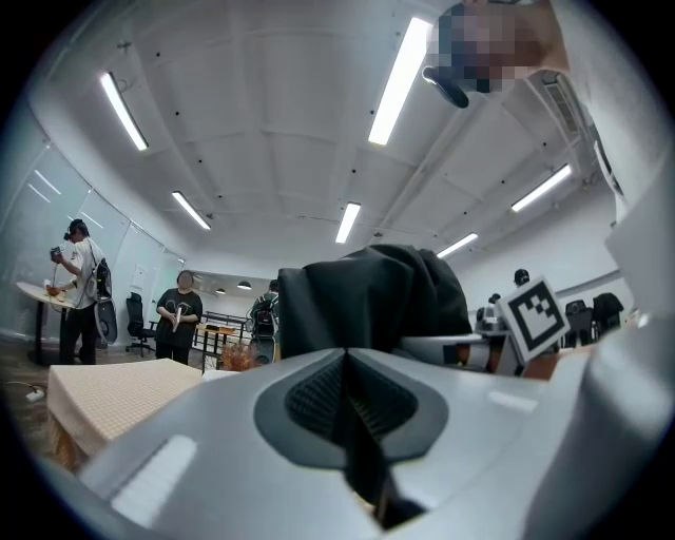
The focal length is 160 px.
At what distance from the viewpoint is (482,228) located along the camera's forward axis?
304.1 cm

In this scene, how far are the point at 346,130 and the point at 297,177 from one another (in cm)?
129.7

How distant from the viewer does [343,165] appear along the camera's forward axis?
7.628ft

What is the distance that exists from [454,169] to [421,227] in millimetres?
1652

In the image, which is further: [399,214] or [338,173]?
[399,214]

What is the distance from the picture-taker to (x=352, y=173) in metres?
2.531

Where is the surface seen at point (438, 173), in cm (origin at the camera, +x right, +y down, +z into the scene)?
(148.1, -145.0, 196.7)

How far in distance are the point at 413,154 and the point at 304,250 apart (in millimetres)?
3290

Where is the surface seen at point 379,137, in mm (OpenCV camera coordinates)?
(368, -1244, 1226)

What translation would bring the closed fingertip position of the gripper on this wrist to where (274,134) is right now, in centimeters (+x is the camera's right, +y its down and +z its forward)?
(-99.9, -210.3, 177.4)

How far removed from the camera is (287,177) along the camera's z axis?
106.68 inches

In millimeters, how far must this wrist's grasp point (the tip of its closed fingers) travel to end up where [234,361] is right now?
860

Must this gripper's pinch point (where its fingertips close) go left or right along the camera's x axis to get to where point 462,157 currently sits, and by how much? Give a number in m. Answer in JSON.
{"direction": "right", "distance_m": 1.834}

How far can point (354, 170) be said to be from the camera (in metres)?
2.460

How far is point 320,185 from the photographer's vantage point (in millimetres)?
2886

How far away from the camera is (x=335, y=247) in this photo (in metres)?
4.397

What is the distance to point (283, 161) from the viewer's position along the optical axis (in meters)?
2.369

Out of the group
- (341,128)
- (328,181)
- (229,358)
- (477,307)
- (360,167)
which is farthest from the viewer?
(477,307)

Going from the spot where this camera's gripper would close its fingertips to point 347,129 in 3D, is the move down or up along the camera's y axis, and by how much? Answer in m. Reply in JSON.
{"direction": "up", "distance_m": 1.977}

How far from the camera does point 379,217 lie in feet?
11.532

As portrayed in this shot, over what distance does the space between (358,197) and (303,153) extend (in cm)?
134.1

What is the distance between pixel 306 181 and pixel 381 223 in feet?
6.264

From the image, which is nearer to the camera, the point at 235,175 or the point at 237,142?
the point at 237,142

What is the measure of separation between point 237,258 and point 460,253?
640.7cm

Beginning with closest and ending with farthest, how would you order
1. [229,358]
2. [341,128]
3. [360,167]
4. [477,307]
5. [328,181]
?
1. [229,358]
2. [341,128]
3. [360,167]
4. [328,181]
5. [477,307]

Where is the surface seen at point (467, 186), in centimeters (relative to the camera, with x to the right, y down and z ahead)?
(224.7, -146.7, 216.7)

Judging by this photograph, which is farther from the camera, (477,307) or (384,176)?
(477,307)
